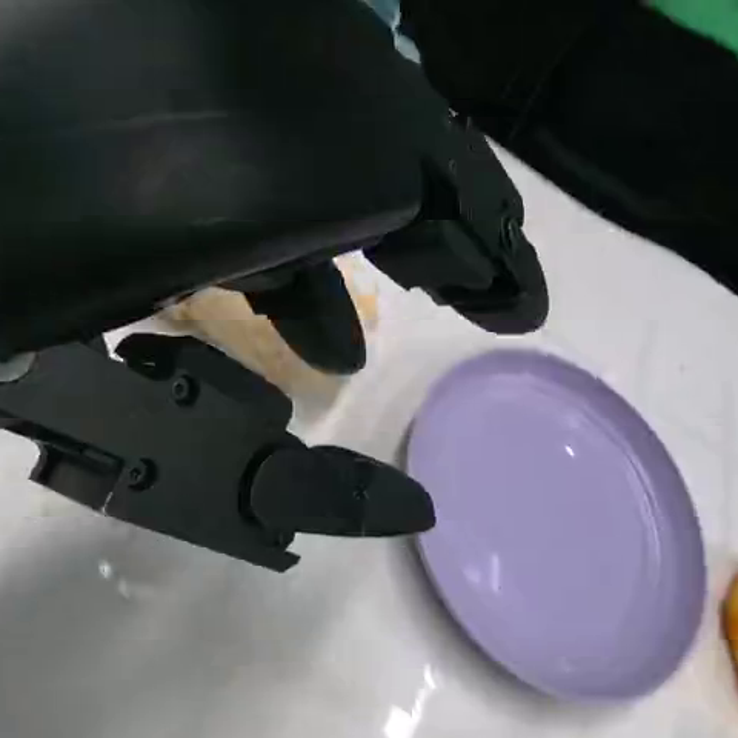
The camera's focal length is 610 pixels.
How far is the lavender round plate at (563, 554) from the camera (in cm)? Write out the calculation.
Actual size ≈ 19.2 cm
Opposite edges: (532, 352), (583, 699)
Size in the image = √((583 - 532)² + (699 - 352)²) = 351 px
Depth = focal length × actual size / size in the image = 610 × 19.2 / 351 = 33.4 cm
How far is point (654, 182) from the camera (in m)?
0.79
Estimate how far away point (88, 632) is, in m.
0.22
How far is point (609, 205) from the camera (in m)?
0.83
